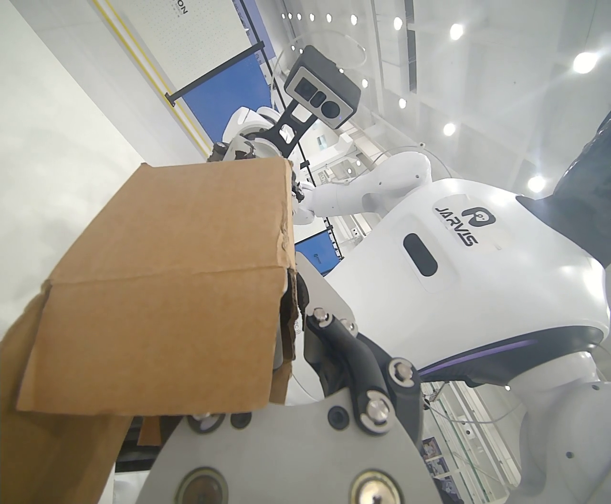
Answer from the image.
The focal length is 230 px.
Prompt: Answer this for the image: the spot at (138, 68) closer to the camera than the spot at (373, 293)?
Response: Nope

Prompt: Answer this for the image: the spot at (379, 57) closer to the camera than the spot at (424, 295)?
Response: Nope

Prompt: Answer this for the image: the spot at (535, 181) closer to the camera than the spot at (210, 168)?
Response: Nope

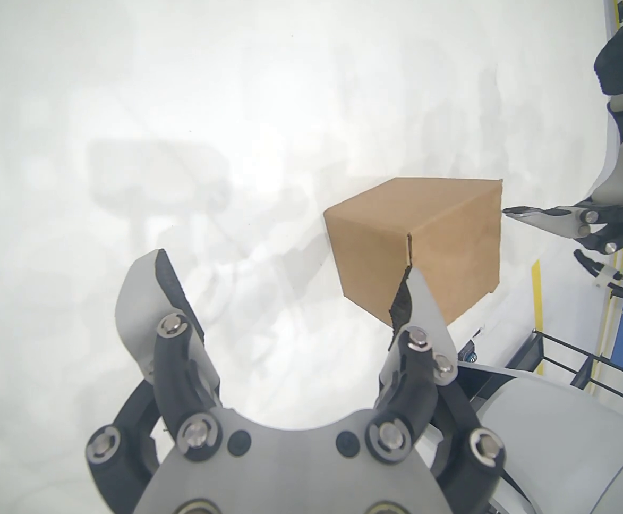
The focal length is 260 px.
Prompt: Answer this for the image: the spot at (82, 503) closer to the camera than the spot at (406, 424)?
Response: Nope

Prompt: Answer this for the image: the spot at (458, 333) closer to the camera than the spot at (261, 52)?
Response: Nope

Prompt: Answer this for the image: the spot at (471, 469) closer to the camera than the spot at (159, 76)?
Response: Yep

